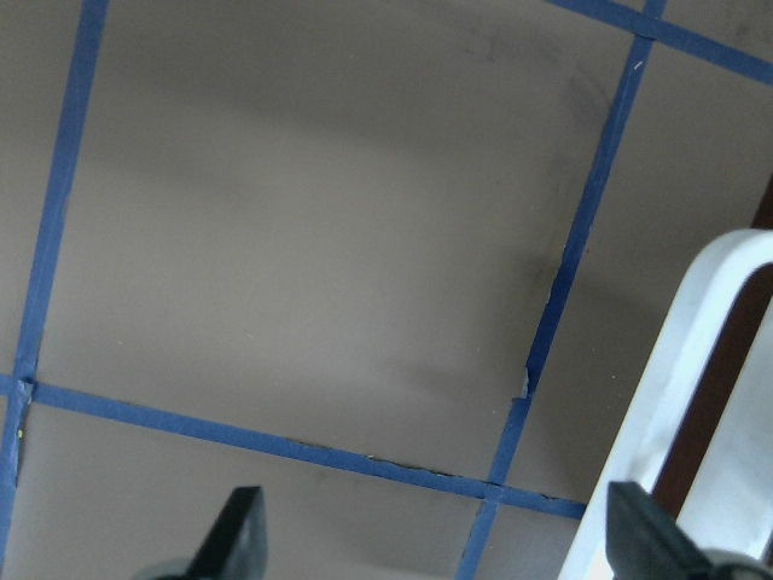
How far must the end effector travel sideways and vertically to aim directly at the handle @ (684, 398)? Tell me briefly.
Approximately 6.9 cm to the right and 3.0 cm up.
